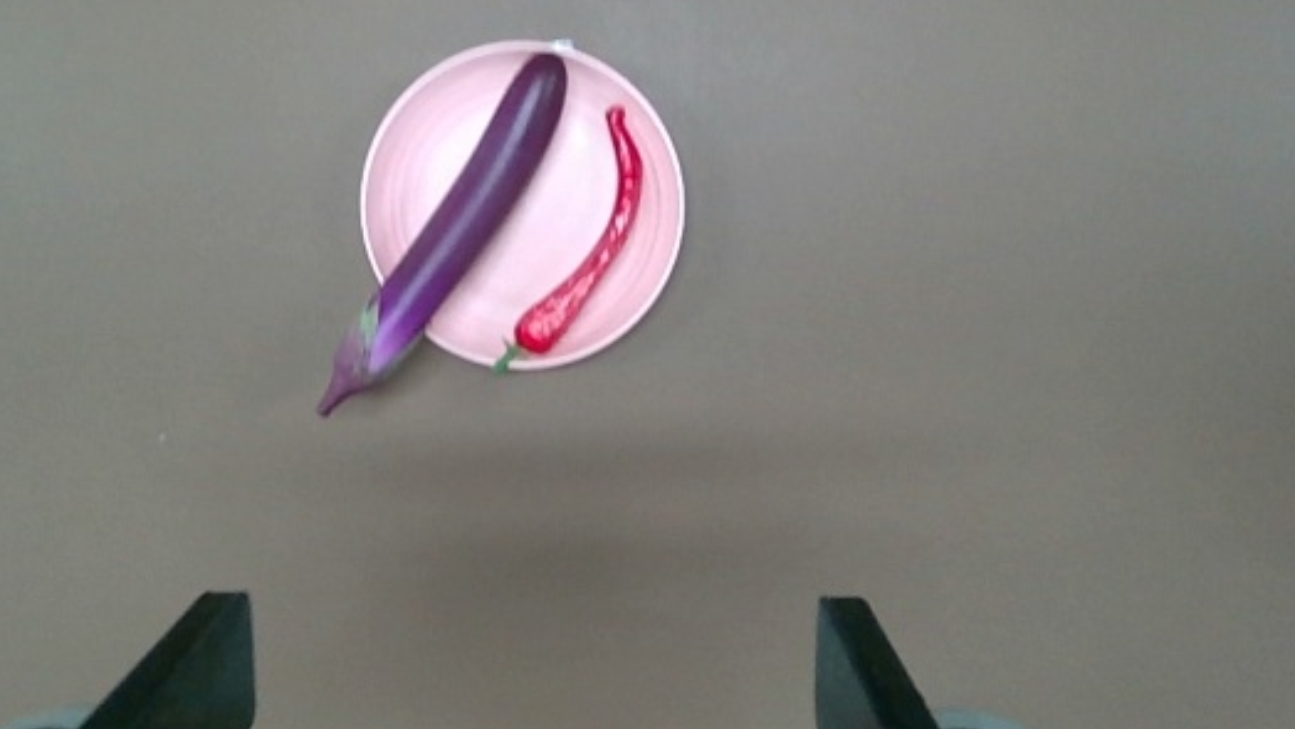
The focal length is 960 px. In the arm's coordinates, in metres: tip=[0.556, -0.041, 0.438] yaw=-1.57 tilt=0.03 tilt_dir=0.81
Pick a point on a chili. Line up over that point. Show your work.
Chili: at (596, 268)
Going straight down, the gripper lands at: (600, 311)
Error right in the image ≈ -0.002 m
Error up in the image ≈ 0.027 m
Image right, in the arm's axes = (cos(yaw), sin(yaw)) = (cos(-1.57), sin(-1.57)) = (0.001, -1.000)
Image up, in the arm's axes = (-sin(yaw), cos(yaw)) = (1.000, 0.001)
Move = error right · image right + error up · image up = -0.002 · (0.001, -1.000) + 0.027 · (1.000, 0.001) = (0.027, 0.002) m
Goal = tip + move = (0.556, -0.041) + (0.027, 0.002) = (0.583, -0.039) m
Length of the move = √(0.027² + 0.002²) = 0.027 m
Lined up before moving (within 0.02 m)? 0.027 ≥ 0.02, so no
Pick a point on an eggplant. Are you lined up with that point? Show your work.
Eggplant: at (463, 221)
Going straight down, the gripper lands at: (600, 311)
Error right in the image ≈ -0.079 m
Error up in the image ≈ 0.058 m
Image right, in the arm's axes = (cos(yaw), sin(yaw)) = (cos(-1.57), sin(-1.57)) = (0.001, -1.000)
Image up, in the arm's axes = (-sin(yaw), cos(yaw)) = (1.000, 0.001)
Move = error right · image right + error up · image up = -0.079 · (0.001, -1.000) + 0.058 · (1.000, 0.001) = (0.058, 0.079) m
Goal = tip + move = (0.556, -0.041) + (0.058, 0.079) = (0.614, 0.038) m
Length of the move = √(0.058² + 0.079²) = 0.098 m
Lined up (within 0.02 m)? 0.098 ≥ 0.02, so no
